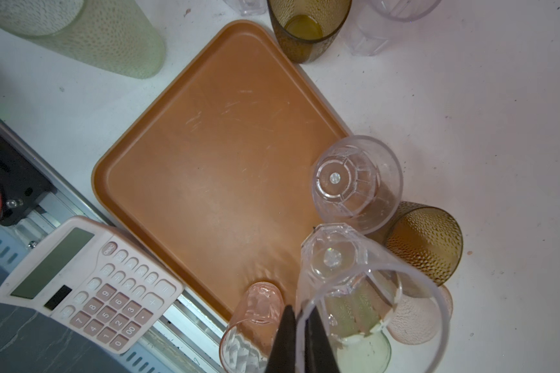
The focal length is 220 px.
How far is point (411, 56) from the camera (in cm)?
26.8
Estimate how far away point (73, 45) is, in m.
0.155
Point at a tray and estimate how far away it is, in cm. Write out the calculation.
Position in the image: (201, 179)
Edges: (166, 264), (320, 99)
Size in the image = √((320 - 166)² + (264 - 99)²) = 226 px
Physical size ≈ 27.1 cm
Depth = focal length · physical size / size in the image = 220 · 27.1 / 226 = 26.4 cm
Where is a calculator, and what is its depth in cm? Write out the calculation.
Position in the image: (87, 278)
Edges: (61, 323), (131, 242)
Size in the image = √((131 - 61)² + (323 - 242)²) = 107 px
Physical size ≈ 12.2 cm
Depth = focal length · physical size / size in the image = 220 · 12.2 / 107 = 25.1 cm
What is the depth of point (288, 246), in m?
0.288
